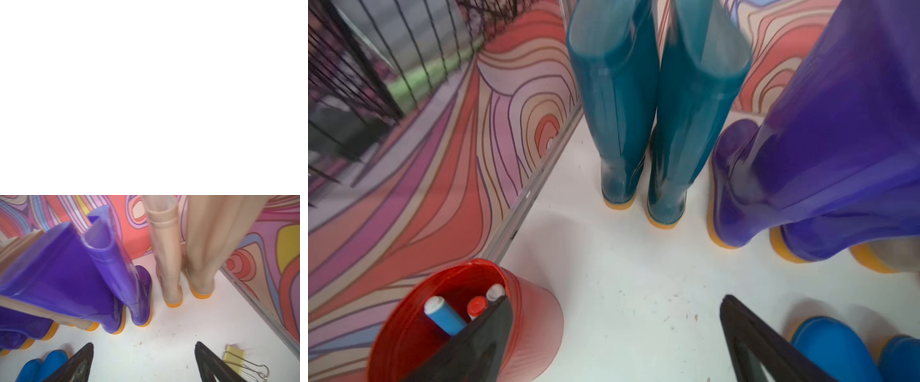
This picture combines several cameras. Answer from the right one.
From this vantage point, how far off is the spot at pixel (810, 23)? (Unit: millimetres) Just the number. 362
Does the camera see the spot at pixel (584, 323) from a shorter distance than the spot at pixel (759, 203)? No
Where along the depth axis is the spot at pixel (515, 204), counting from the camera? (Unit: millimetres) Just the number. 430
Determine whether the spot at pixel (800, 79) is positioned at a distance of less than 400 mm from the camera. Yes
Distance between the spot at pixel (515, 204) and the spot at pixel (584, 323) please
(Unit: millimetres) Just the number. 253
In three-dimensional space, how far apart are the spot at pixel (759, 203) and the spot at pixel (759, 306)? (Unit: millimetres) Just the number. 160
